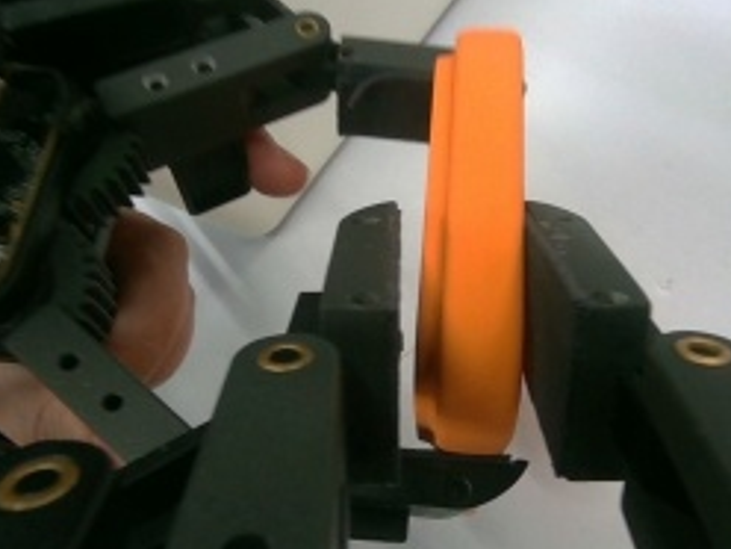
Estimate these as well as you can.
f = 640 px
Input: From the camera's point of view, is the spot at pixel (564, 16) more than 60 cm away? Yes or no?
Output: No.
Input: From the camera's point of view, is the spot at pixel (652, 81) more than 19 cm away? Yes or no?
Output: Yes.
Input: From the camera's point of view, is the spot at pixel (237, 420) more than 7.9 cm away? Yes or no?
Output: No.
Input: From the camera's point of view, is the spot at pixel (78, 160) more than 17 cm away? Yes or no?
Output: No.
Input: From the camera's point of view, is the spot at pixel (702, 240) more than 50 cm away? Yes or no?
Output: No.
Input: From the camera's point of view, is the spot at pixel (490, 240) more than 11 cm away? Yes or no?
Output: No.
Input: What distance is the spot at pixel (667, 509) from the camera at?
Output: 6.4 cm.
